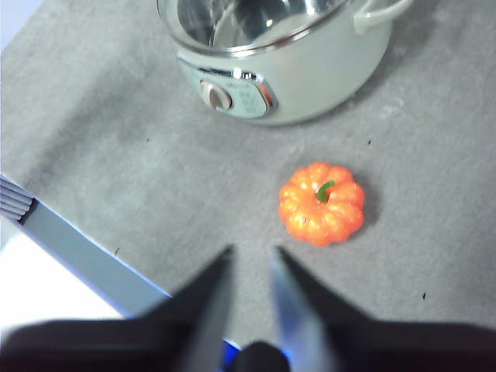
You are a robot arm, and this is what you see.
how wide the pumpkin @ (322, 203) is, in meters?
Approximately 0.082m.

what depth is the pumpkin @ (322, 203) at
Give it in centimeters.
Approximately 32.8cm.

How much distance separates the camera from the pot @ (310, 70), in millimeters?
Approximately 333mm.

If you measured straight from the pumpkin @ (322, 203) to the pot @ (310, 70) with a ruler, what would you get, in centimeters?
Approximately 12.7cm.

